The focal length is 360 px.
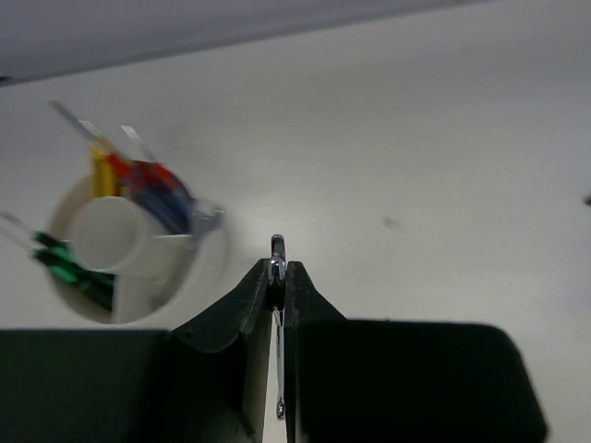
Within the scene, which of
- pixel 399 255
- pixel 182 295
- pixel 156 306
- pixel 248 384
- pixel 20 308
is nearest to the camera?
pixel 248 384

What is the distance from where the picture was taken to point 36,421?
0.029m

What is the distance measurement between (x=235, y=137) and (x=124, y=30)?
198 mm

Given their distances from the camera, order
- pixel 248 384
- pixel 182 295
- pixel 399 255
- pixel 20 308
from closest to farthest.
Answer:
pixel 248 384
pixel 182 295
pixel 399 255
pixel 20 308

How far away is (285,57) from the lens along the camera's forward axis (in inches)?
17.56

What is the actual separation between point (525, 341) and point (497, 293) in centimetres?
5.1

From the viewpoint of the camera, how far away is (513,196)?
1.242 feet

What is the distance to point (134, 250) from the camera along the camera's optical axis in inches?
11.39

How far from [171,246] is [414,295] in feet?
0.791

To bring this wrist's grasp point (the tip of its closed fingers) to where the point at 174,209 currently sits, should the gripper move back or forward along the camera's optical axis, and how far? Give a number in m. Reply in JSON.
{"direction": "forward", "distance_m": 0.170}

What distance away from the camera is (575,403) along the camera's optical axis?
32.8cm

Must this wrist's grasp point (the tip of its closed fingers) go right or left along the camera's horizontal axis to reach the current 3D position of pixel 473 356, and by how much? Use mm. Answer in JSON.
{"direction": "right", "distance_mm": 22}

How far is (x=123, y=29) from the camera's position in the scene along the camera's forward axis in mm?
440

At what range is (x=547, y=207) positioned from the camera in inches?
14.66

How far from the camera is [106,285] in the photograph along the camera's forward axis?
0.323 metres

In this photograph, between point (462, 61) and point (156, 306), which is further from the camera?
point (462, 61)

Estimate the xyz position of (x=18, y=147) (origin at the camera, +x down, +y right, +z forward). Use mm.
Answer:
(-103, -351, 457)

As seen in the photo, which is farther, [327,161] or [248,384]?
[327,161]

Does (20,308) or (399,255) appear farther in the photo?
(20,308)

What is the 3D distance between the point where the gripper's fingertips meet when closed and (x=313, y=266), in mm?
237

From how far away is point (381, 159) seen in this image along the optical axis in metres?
0.403

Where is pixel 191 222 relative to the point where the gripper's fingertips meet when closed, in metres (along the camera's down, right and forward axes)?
(-0.021, -0.082, 0.166)

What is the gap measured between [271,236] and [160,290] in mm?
126

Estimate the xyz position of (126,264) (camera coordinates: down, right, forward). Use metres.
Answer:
(0.030, -0.132, 0.286)

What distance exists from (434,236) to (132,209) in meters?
0.294

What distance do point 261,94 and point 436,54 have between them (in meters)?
0.214

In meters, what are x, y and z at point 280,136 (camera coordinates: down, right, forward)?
(-0.106, -0.013, 0.422)
